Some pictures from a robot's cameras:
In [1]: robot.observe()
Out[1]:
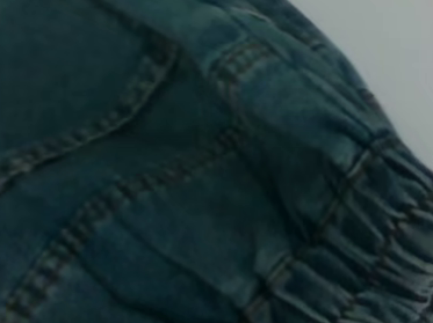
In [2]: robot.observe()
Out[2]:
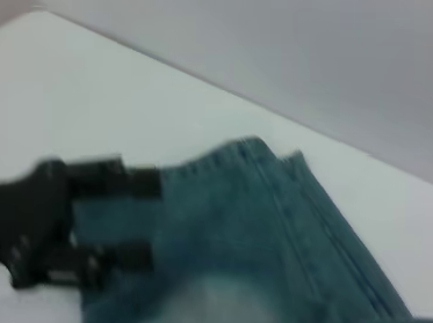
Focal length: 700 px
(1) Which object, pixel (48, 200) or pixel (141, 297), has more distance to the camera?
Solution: pixel (141, 297)
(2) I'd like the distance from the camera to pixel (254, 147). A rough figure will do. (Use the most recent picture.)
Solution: about 0.63 m
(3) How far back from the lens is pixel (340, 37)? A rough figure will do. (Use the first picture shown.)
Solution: about 0.32 m
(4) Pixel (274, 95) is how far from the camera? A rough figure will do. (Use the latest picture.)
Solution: about 0.65 m
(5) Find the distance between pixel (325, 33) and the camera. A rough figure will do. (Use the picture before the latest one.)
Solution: about 0.32 m
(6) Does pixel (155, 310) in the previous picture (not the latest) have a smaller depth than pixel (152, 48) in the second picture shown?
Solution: yep
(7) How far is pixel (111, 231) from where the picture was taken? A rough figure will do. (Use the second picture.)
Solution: about 0.59 m
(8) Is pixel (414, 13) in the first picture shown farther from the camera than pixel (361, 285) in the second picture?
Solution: nope
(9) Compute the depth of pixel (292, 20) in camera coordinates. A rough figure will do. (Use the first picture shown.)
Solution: about 0.31 m
